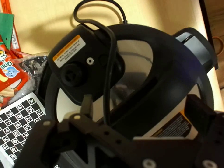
distance between the handle at pixel (165, 90) and the point at (96, 144): 139 mm
closer: the handle at pixel (165, 90) or the checkered board at pixel (14, 127): the handle
the point at (68, 126) compared to the point at (46, 64), nearer: the point at (68, 126)
